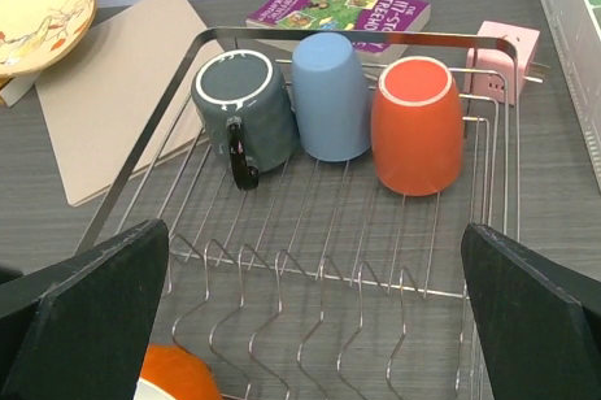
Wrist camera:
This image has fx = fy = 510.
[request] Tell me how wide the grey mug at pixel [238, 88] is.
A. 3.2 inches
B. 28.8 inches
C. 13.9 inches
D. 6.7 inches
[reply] A. 3.2 inches
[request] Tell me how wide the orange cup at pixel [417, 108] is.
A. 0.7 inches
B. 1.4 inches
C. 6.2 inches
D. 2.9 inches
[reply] D. 2.9 inches
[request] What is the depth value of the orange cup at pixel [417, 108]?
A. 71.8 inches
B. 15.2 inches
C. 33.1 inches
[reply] B. 15.2 inches
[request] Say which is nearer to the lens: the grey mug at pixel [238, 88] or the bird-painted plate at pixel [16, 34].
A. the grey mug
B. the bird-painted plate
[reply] A. the grey mug
